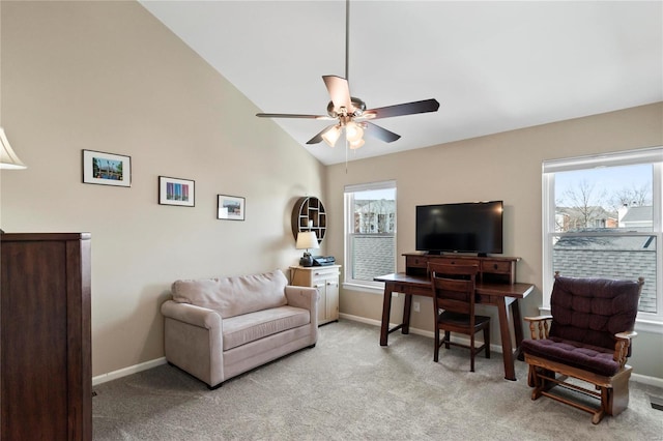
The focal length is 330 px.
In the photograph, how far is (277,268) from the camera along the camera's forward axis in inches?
172

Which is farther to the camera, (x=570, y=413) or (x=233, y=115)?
(x=233, y=115)

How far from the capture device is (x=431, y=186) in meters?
4.11

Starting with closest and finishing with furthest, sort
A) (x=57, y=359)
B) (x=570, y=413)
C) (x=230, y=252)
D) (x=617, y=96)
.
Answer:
(x=57, y=359) → (x=570, y=413) → (x=617, y=96) → (x=230, y=252)

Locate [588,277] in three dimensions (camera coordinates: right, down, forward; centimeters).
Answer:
(237, 53, 299)

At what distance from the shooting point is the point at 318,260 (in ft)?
14.9

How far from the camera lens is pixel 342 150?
4.66 metres

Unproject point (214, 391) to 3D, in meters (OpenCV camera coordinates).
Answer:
(-0.95, 1.40, 2.65)

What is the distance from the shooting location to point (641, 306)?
9.63 feet

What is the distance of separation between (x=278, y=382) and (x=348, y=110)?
2313 mm

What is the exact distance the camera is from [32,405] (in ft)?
3.75

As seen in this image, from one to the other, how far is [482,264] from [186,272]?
3.15 meters

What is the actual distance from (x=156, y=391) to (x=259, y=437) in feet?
3.69

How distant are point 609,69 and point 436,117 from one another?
1.43 meters

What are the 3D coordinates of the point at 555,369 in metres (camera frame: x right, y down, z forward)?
(1.69, 1.12, 2.44)

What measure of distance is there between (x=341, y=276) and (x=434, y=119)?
2.61 metres

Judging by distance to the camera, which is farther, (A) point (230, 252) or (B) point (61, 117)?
(A) point (230, 252)

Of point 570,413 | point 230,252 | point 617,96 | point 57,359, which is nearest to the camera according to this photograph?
point 57,359

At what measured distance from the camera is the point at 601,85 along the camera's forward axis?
8.89 feet

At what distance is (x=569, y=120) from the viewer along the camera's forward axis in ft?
10.5

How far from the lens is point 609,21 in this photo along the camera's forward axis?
7.13 ft

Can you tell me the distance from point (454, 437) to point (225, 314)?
7.32 feet
